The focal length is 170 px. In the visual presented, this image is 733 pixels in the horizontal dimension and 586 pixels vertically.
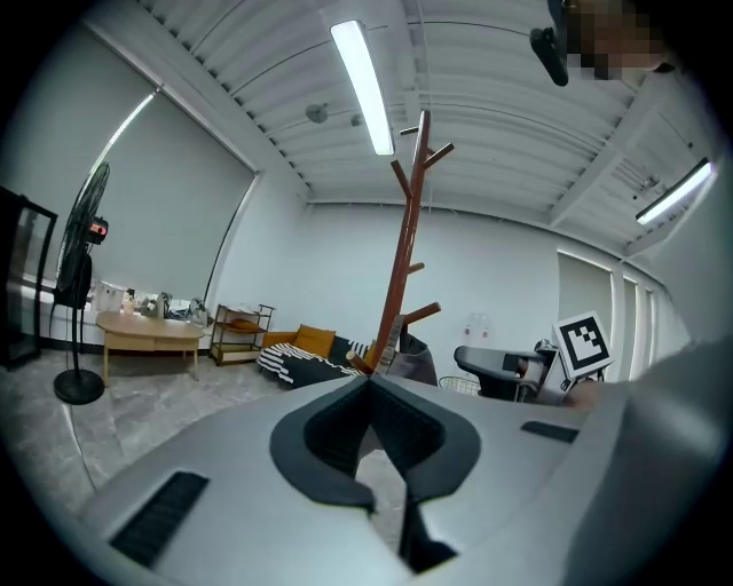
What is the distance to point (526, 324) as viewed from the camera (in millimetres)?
1627

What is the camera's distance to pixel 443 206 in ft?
6.741

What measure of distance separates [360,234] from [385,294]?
3.234ft

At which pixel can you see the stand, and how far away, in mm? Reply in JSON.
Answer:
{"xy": [406, 259], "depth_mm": 347}

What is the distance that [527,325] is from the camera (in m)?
1.620

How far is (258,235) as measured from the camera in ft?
6.700

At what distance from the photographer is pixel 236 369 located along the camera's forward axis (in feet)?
5.347

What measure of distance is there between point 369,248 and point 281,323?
1711mm

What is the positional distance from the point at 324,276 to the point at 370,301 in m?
0.774

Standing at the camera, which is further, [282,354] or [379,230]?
[379,230]

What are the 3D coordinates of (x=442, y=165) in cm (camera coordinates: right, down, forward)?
(87.2, -148.3, 164.5)

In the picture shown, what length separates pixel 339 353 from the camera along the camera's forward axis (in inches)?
81.84

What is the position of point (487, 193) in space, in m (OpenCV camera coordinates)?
(1.555, -1.287, 1.799)

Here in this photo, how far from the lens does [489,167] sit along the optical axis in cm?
142.8

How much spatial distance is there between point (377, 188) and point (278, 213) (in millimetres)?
1518

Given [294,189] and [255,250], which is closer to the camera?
[255,250]

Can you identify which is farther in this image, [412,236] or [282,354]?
[282,354]

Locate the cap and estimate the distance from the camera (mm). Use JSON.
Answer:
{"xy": [415, 361], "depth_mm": 263}

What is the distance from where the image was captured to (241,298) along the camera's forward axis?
1.976 metres
